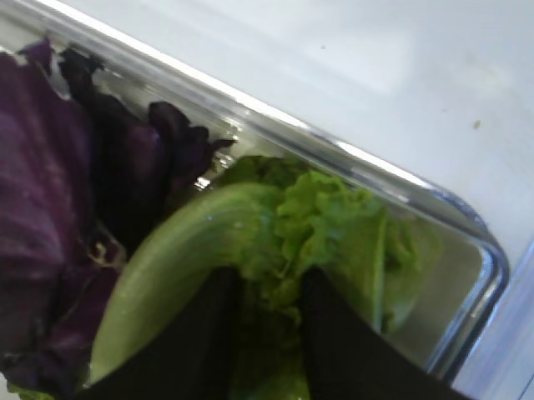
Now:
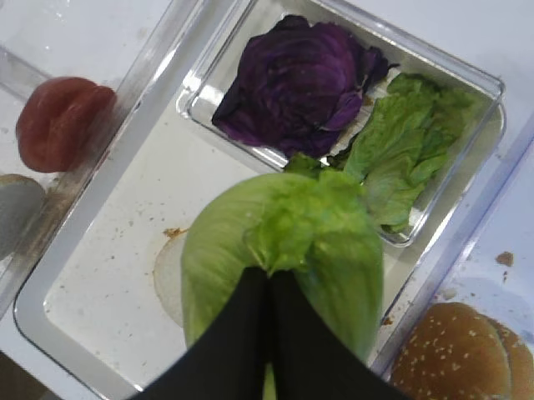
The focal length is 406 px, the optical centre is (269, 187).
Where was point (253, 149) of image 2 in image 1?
out of view
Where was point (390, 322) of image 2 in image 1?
out of view
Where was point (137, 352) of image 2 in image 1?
out of view
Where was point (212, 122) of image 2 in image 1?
out of view
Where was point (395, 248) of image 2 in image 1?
out of view
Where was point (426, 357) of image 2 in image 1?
out of view
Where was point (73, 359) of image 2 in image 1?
out of view
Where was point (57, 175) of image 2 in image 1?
out of view
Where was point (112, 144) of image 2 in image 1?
out of view
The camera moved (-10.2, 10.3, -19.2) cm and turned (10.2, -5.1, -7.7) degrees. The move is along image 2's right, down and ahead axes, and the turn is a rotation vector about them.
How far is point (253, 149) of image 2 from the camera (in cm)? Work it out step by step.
Match in image 1: out of view, so can't triangulate
Depth ~ 34.7 cm
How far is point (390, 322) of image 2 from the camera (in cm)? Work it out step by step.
Match in image 1: out of view, so can't triangulate
Depth ~ 32.2 cm
